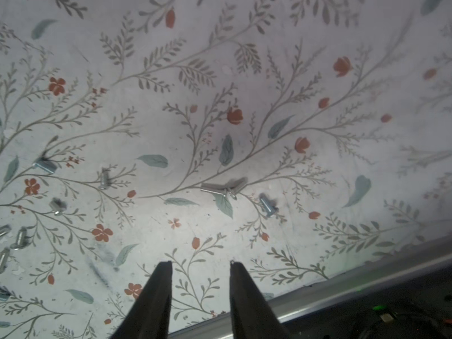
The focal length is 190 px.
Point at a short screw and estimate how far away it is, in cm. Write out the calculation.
Location: (20, 244)
Edges: (16, 249), (26, 231)
Apparent size = √((26 - 16)² + (249 - 231)²) = 21 px
Physical size ≈ 1.8 cm
Distance = focal length · physical size / apparent size = 190 · 1.8 / 21 = 16.3 cm
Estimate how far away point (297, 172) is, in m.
0.15
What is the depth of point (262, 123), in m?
0.15
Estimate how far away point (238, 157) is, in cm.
15.4
